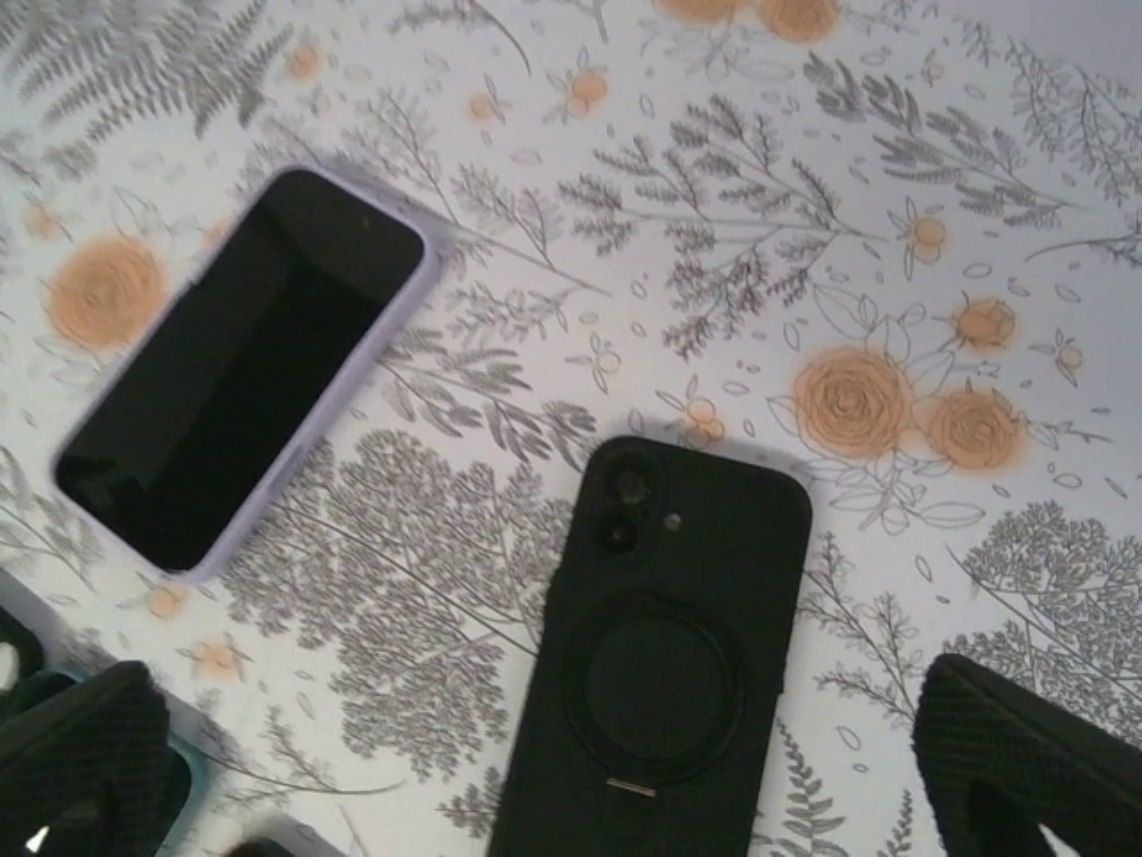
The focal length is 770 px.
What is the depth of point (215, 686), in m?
0.257
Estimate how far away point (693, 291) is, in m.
0.276
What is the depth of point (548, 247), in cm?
28.4
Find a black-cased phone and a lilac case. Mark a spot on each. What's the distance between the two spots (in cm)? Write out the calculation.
Black-cased phone: at (637, 763), depth ≈ 23.3 cm
Lilac case: at (405, 302), depth ≈ 27.3 cm
Difference in the image plane ≈ 16.6 cm
Depth difference = 27.3 - 23.3 = 4.0 cm
Straight-line distance = √(difference in the image plane² + depth difference²) = √(16.6² + 4.0²) = 17.1 cm
